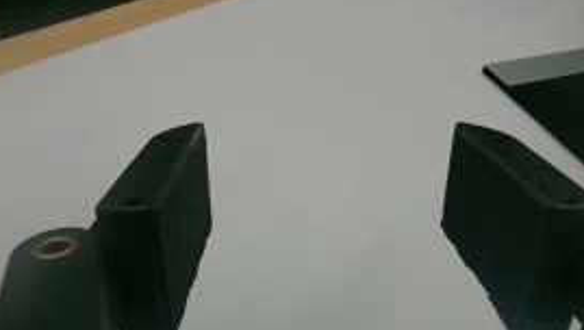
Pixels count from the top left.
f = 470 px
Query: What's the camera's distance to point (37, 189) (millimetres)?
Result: 244 millimetres
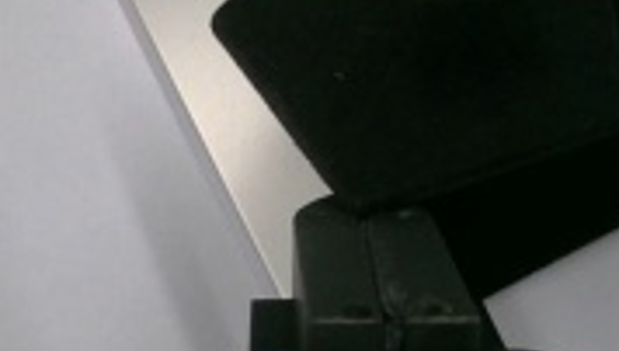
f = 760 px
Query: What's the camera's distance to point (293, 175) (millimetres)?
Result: 171 millimetres
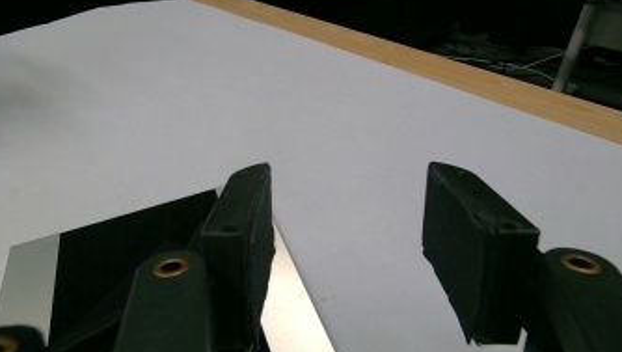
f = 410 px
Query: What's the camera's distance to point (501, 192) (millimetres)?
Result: 279 millimetres
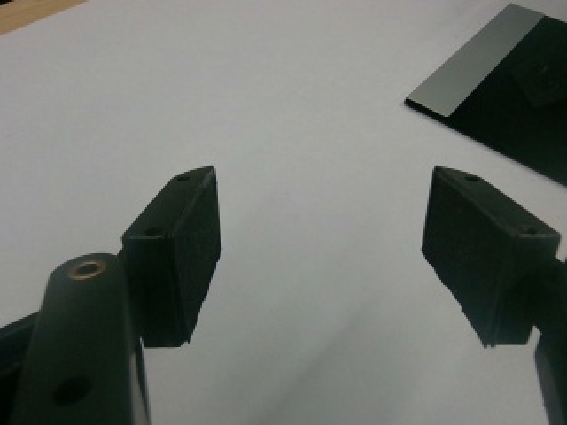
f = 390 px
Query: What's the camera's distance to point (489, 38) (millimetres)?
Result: 278 millimetres
